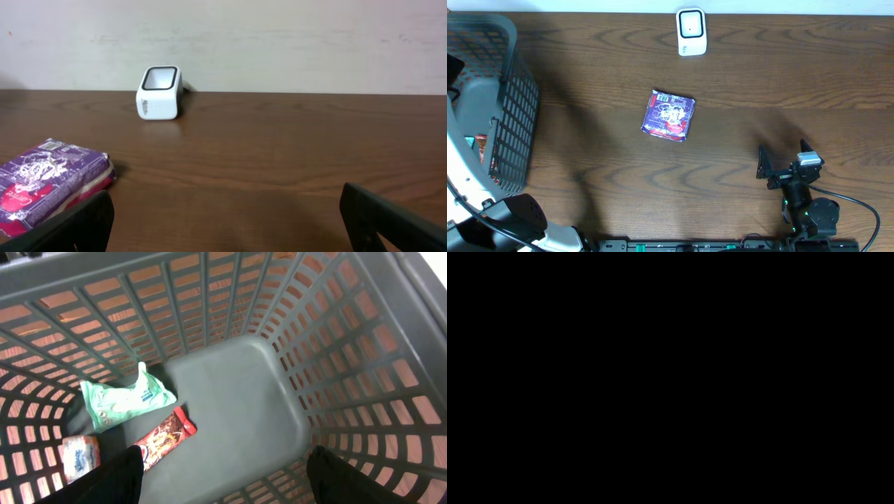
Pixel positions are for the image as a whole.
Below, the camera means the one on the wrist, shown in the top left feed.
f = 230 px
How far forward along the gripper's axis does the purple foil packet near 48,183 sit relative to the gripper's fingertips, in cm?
~14.1 cm
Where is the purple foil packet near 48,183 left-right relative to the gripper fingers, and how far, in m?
Left by 0.207 m
